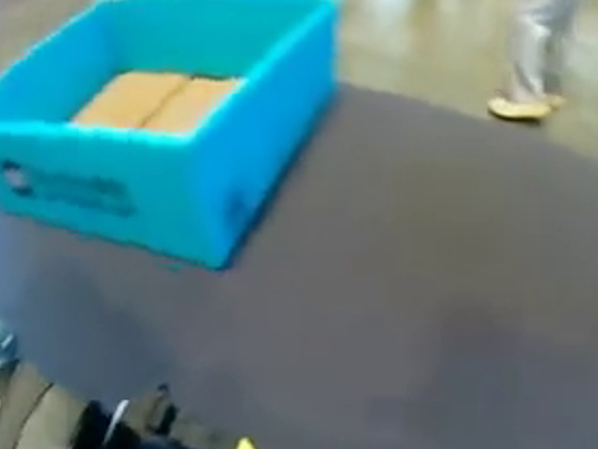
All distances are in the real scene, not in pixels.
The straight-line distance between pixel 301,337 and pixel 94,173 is 22.8 cm.
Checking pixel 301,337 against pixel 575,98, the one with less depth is pixel 301,337.
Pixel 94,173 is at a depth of 35.9 cm.
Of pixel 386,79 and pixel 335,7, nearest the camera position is pixel 335,7.
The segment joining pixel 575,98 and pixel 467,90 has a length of 64.6 cm.
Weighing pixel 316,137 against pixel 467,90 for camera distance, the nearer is pixel 316,137.
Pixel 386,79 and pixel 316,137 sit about 178.8 cm from each other.
